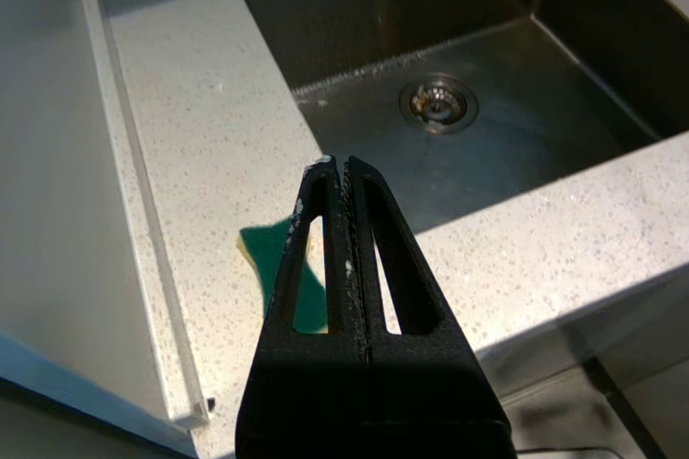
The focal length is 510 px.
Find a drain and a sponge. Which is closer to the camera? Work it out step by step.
Drain: pixel (437, 96), depth ~ 78.3 cm
Sponge: pixel (260, 240), depth ~ 38.7 cm
Compare the depths: 38.7 < 78.3
Closer to the camera: sponge
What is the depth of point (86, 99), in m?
0.386
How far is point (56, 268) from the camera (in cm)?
21.3
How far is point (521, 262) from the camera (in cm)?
38.4
